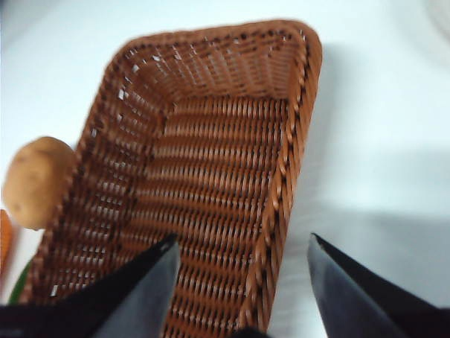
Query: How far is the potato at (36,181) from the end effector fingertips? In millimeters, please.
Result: 244 millimeters
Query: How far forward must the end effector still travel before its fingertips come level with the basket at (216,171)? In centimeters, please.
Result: 16 centimeters
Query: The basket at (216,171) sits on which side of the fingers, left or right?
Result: left
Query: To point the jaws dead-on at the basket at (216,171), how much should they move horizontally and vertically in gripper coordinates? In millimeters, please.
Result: left: 23 millimeters / down: 25 millimeters
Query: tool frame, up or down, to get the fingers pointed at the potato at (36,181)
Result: down
